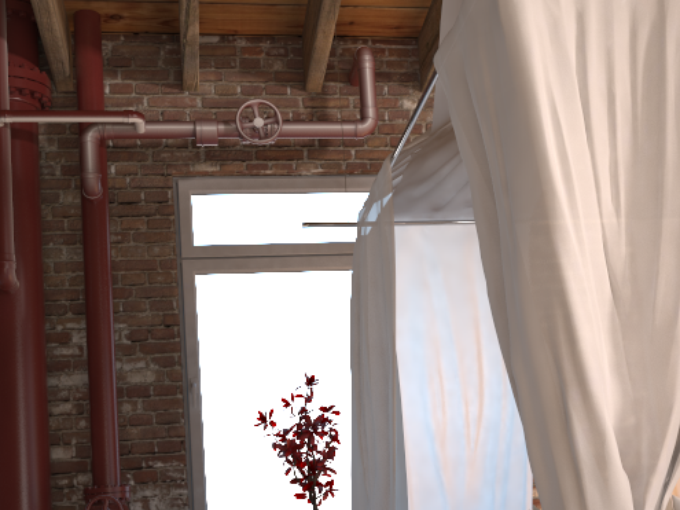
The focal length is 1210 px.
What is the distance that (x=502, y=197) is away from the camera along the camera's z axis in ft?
8.69

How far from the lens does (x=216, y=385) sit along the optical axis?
5.91 metres

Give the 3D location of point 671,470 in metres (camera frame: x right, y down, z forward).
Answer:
(0.70, 0.45, 2.47)

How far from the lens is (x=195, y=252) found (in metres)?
6.03

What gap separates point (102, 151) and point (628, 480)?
12.8 feet

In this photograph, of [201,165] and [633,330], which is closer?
[633,330]

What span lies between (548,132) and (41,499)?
142 inches

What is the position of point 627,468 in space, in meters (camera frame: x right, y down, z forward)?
(0.59, 0.44, 2.44)

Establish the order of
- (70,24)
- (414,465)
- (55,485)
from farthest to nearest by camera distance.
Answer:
(70,24) → (55,485) → (414,465)

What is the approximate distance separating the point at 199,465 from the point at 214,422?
0.22 metres

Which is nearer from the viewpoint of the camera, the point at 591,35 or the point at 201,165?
the point at 591,35

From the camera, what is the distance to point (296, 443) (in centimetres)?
552

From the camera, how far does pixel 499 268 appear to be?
2.82m

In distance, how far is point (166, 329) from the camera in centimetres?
586

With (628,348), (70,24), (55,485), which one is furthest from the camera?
(70,24)

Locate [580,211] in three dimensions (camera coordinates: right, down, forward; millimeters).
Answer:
(489, -92, 2462)

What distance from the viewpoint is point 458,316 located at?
4.72 metres

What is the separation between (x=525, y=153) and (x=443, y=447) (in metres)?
2.29

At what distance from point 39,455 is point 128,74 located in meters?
1.89

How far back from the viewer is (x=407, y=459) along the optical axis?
15.0ft

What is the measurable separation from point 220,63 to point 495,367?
7.73 ft

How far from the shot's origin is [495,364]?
467cm

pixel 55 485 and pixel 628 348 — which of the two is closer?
pixel 628 348
